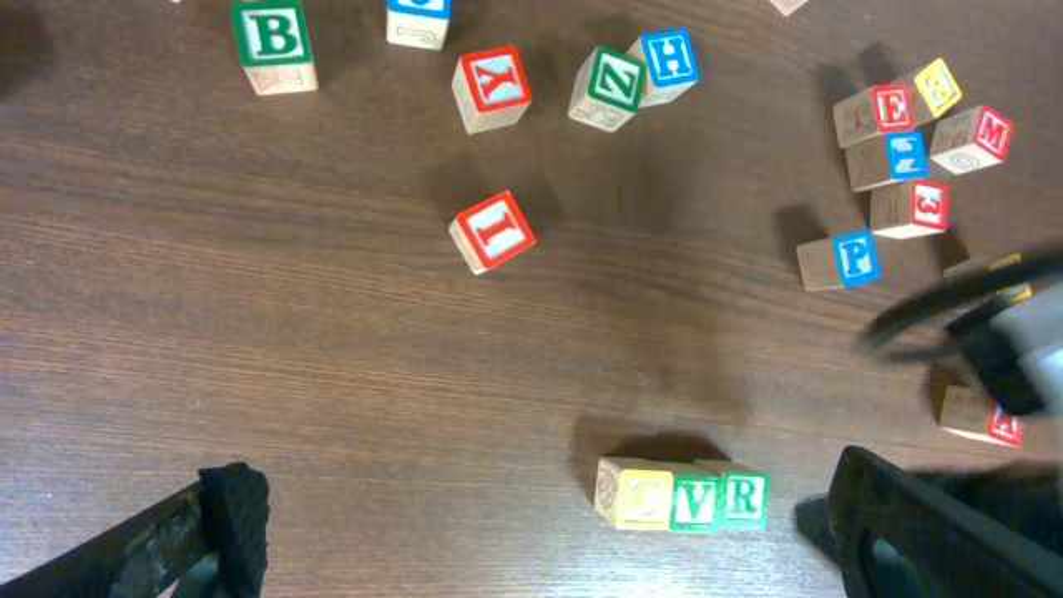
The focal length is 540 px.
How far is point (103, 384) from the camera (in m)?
0.241
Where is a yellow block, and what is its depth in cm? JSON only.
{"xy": [935, 83], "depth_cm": 35.2}
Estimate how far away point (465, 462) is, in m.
0.284
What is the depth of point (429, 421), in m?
0.280
